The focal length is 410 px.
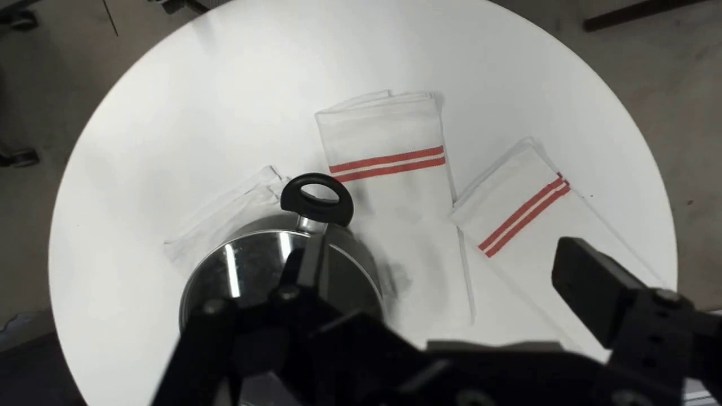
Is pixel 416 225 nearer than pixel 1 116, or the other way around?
pixel 416 225

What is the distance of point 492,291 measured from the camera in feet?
1.951

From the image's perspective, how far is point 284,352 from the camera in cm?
11.3

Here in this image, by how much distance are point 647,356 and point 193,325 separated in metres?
0.102

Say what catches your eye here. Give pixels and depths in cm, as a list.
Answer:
- lid (256,265): 46.2 cm

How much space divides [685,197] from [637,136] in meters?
1.111

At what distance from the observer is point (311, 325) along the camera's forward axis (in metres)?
0.101

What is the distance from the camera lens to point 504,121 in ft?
1.770

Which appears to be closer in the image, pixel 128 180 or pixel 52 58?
pixel 128 180

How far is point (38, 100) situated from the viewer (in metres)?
1.353

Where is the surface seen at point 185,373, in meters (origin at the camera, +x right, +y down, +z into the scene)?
(-0.037, 0.035, 0.085)

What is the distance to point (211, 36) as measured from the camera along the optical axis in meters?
0.519

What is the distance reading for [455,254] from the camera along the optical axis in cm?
58.2

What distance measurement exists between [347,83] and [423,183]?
6.52 inches

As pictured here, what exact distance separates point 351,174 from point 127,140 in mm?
302

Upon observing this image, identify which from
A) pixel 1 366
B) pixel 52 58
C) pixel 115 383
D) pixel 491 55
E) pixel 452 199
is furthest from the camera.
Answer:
pixel 52 58

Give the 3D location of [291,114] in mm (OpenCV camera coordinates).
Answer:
(-93, -118, 541)

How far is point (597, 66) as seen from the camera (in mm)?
1295
